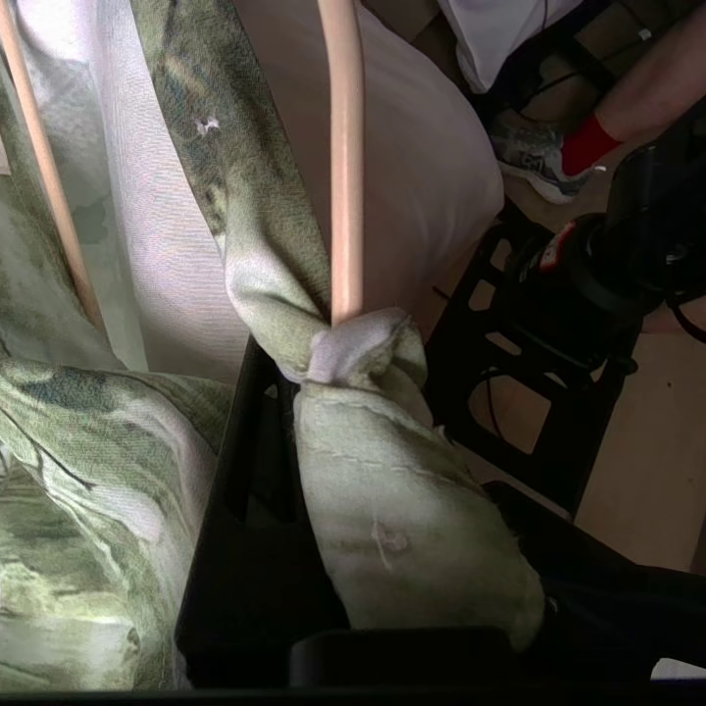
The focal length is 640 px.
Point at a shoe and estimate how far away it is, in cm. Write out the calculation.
Pixel: (527, 145)
Edges: (491, 128), (583, 186)
Span in the image = √((583 - 491)² + (186 - 128)²) = 109 px
Real span ≈ 22.7 cm
Depth = focal length · real span / span in the image = 640 · 22.7 / 109 = 133.3 cm
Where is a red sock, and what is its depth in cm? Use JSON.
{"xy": [587, 143], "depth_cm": 125.8}
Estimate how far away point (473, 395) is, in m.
0.481
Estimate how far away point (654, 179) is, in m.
0.374
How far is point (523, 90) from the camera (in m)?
1.298
